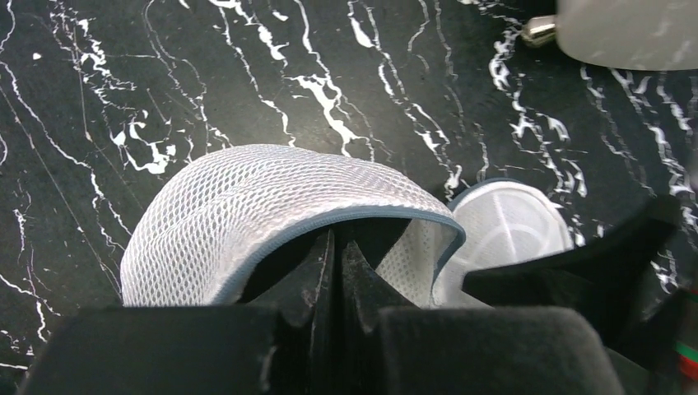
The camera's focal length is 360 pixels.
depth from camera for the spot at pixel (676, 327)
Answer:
The camera is 109 mm from the spot at pixel (676, 327).
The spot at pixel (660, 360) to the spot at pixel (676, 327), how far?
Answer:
Approximately 13 mm.
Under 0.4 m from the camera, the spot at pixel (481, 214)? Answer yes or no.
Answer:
yes
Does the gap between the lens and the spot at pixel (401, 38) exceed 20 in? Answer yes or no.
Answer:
no
